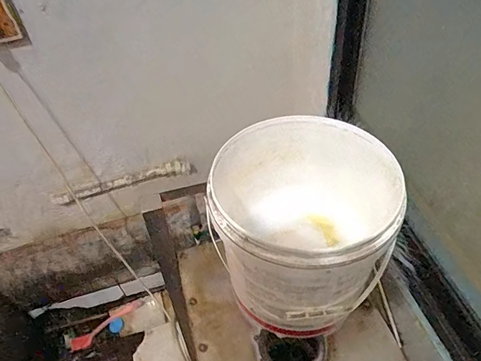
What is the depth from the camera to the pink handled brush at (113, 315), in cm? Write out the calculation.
Edges: (69, 349), (142, 300)
Actual size across the line of sight ≈ 36.6 cm
Apparent size = √((142 − 69)² + (349 − 300)²) = 88 px
Focal length ≈ 400 px
Distance from the camera = focal length × actual size / apparent size = 400 × 36.6 / 88 = 166.4 cm
